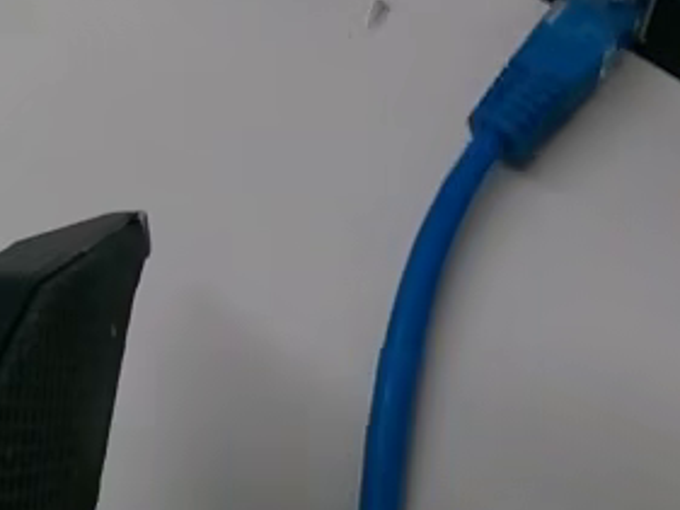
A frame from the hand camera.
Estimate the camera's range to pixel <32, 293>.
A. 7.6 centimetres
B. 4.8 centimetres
A
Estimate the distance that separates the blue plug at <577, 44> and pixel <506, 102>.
1.5 centimetres.
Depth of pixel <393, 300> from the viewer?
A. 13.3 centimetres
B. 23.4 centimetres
A
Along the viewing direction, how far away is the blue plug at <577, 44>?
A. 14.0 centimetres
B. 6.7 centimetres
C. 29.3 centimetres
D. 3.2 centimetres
A
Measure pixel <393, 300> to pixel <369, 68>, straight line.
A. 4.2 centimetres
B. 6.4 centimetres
A
